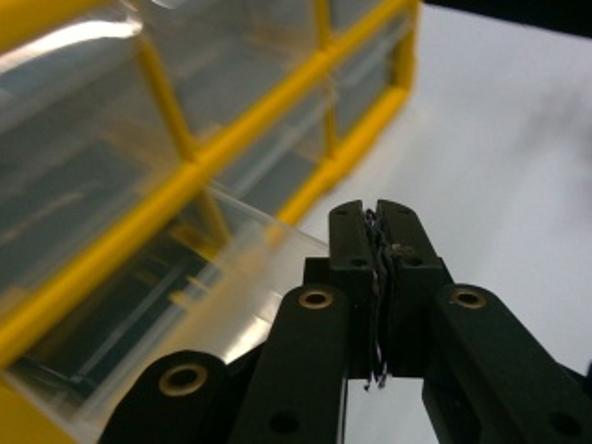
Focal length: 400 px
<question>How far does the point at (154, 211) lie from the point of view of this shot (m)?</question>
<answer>0.197 m.</answer>
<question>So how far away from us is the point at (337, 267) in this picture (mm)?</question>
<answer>81 mm.</answer>
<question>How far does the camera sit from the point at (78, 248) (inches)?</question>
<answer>7.0 in.</answer>
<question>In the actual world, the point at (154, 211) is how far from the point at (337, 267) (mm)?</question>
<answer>139 mm.</answer>
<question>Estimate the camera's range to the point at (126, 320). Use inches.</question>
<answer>10.6 in.</answer>
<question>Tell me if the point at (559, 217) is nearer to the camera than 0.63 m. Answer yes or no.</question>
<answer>Yes.</answer>
